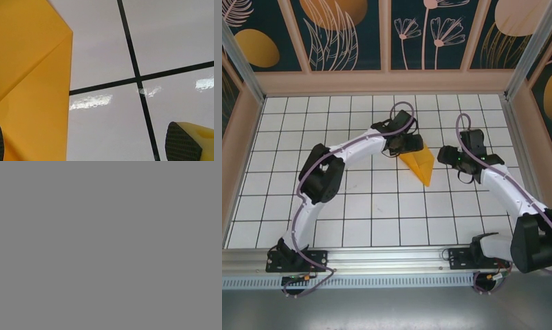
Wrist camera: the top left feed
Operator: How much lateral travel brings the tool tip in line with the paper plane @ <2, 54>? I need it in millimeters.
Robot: left 67
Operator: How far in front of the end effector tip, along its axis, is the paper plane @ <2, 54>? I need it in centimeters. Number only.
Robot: 12.2
